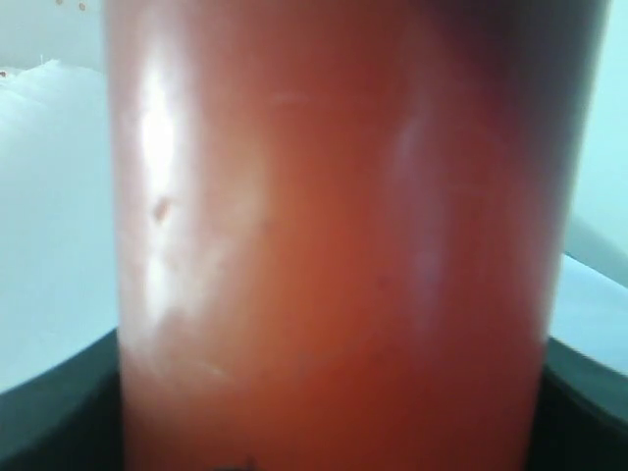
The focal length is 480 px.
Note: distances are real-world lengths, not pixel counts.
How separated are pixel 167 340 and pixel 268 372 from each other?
0.02 meters

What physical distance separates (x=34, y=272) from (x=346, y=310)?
1.376 feet

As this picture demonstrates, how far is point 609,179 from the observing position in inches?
15.70

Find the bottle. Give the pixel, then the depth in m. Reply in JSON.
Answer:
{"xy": [334, 246], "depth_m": 0.063}

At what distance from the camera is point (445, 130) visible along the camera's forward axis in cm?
6.3

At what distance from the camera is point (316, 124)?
0.198 ft

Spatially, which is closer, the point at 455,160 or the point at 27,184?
the point at 455,160

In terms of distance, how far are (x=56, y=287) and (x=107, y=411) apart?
381mm

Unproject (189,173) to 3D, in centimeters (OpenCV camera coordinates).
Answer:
(-1.7, -0.6, 6.6)

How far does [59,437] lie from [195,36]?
0.06 metres

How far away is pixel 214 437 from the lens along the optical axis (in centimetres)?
7.1

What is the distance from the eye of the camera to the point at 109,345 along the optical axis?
0.305 ft

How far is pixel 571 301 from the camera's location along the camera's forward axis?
52.8 centimetres

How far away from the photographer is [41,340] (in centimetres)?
41.4

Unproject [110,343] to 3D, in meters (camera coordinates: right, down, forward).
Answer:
(-0.039, 0.025, 0.094)

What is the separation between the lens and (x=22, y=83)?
15.75 inches

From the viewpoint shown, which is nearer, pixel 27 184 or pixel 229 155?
pixel 229 155
